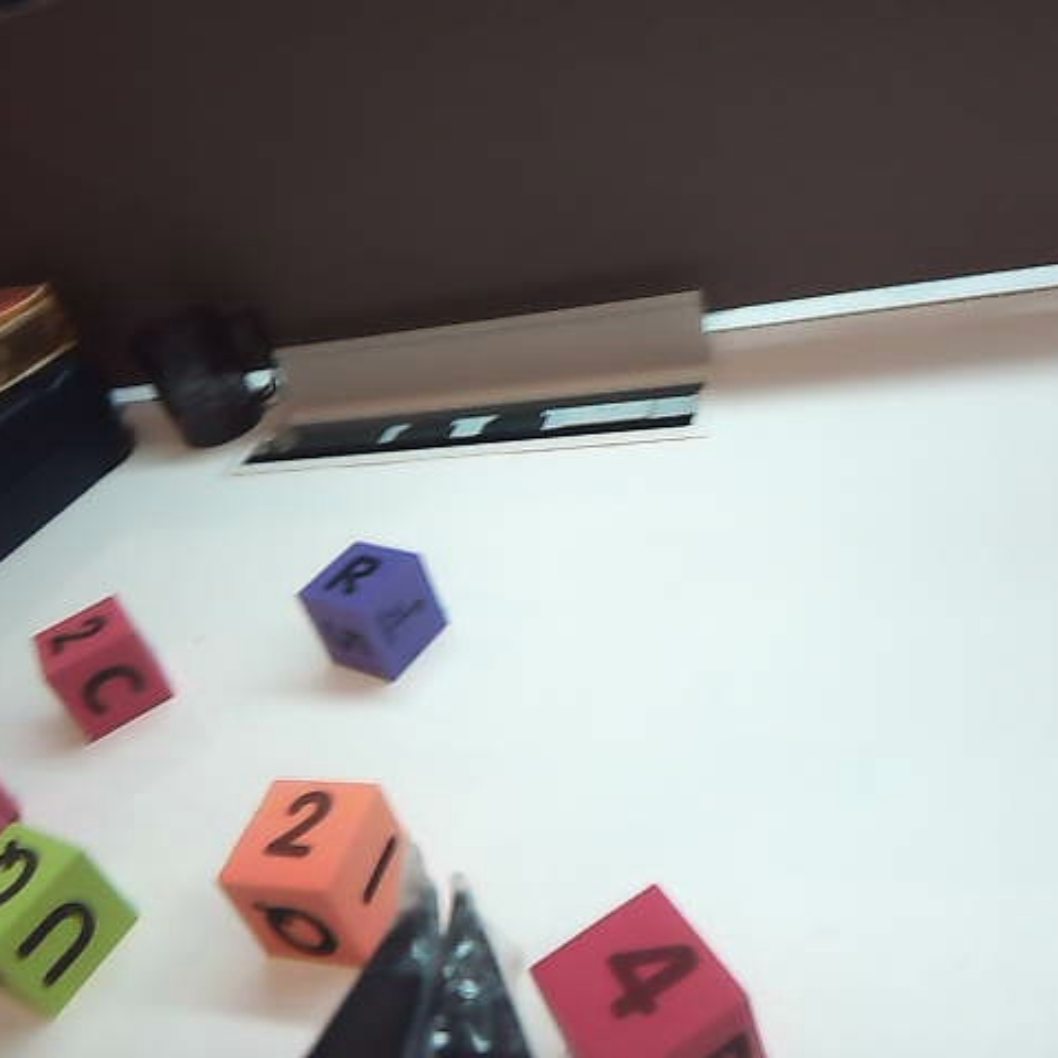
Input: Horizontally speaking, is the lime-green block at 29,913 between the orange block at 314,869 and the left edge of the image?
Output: yes
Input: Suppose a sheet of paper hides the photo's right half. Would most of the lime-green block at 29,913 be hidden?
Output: no
